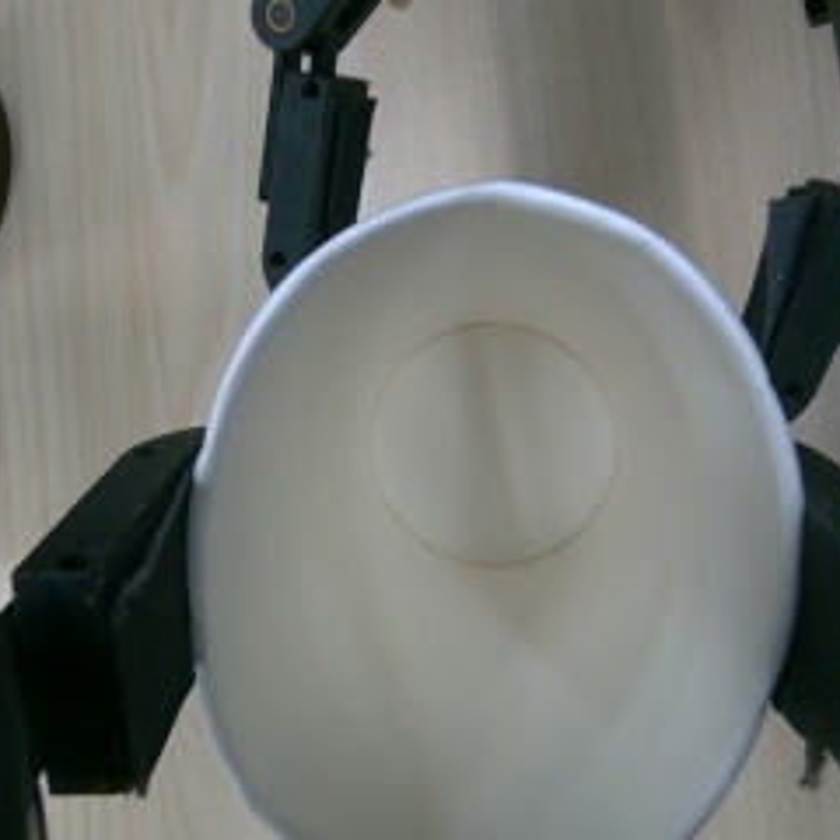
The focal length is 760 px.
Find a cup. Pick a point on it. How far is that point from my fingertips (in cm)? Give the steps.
Where the fingertips would meet: at (463, 471), depth ≈ 11.4 cm
Cup: at (498, 526), depth ≈ 11.9 cm
Ahead = object depth - fingertip depth = 11.9 - 11.4 = 0.5 cm
Right of the fingertips ≈ 0.6 cm
Down from the fingertips ≈ 0.9 cm
Total distance = √(ahead² + right² + down²) = √(0.5² + 0.6² + 0.9²) = 1.2 cm
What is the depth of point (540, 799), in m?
0.08
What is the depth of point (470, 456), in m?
0.12
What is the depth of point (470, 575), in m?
0.12
